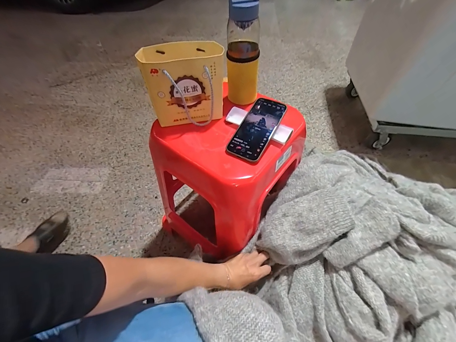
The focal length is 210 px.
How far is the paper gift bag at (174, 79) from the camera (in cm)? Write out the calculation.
Opposite edges: (134, 56), (224, 56)
Actual span across the line of sight ≈ 20.3 cm
Apparent span = 224 − 134 = 90 px
Depth = focal length × actual span / apparent span = 210 × 20.3 / 90 = 47.4 cm
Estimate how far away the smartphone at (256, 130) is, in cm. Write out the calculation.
Opposite edges: (273, 100), (240, 157)
Actual span across the line of sight ≈ 14.5 cm
Apparent span = √((273 − 240)² + (157 − 100)²) = 66 px
Depth = focal length × actual span / apparent span = 210 × 14.5 / 66 = 46.1 cm
